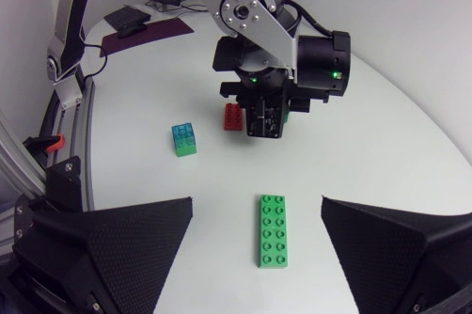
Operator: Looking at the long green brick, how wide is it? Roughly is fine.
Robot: Roughly 32mm.
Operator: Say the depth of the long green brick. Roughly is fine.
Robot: 245mm, roughly.
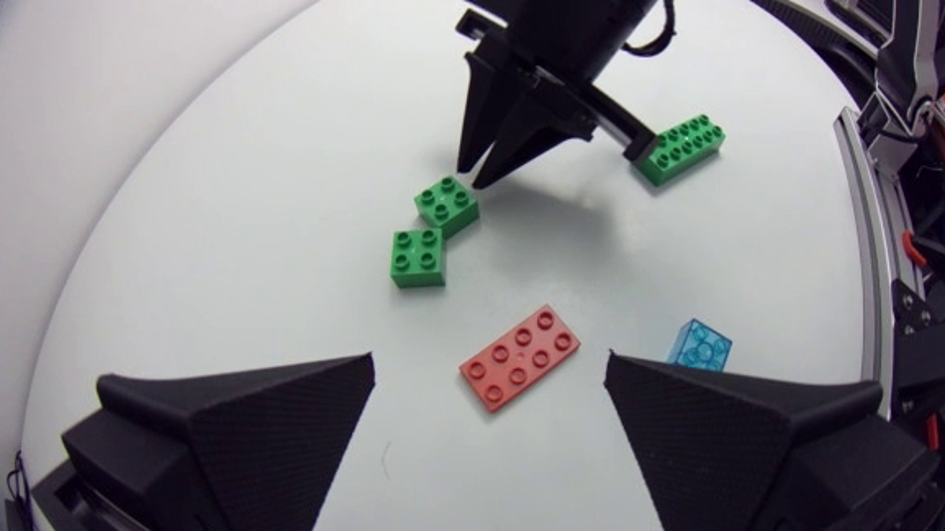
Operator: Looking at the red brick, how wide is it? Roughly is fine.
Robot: Roughly 32mm.
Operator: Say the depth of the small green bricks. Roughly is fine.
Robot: 224mm, roughly.
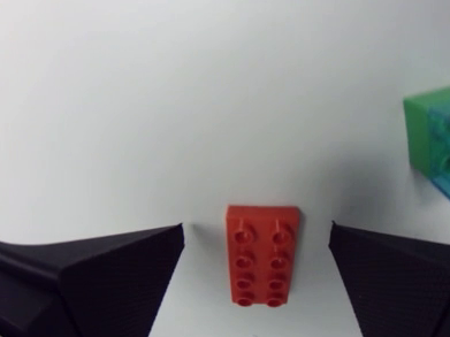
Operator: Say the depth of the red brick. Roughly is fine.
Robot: 113mm, roughly.
